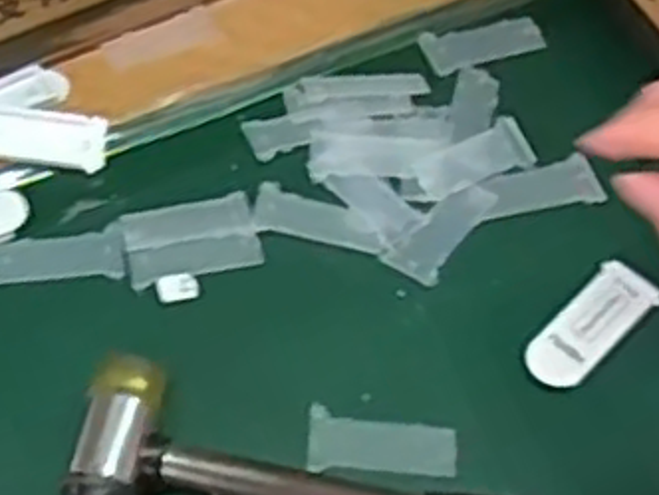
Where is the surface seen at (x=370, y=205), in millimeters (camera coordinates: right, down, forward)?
(14, -16, 435)

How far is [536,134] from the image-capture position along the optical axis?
1.512 feet

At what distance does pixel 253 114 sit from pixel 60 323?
0.117 metres

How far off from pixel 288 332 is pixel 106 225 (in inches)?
3.10

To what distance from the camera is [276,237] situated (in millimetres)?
426

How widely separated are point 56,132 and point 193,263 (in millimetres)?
77

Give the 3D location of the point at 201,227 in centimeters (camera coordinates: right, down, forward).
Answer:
(-4.8, -0.7, 42.5)

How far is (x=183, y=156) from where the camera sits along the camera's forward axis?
443 millimetres

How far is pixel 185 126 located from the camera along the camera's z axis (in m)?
0.453

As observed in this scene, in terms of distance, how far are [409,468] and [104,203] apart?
0.486 feet

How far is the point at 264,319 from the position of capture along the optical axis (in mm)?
410

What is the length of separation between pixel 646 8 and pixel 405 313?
159 mm

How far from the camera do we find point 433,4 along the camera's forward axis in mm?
498

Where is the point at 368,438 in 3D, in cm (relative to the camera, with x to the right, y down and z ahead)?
(1.2, 6.3, 38.6)

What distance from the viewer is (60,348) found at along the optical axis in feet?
1.298

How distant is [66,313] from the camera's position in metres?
0.403

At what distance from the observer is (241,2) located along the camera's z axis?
48.5 cm
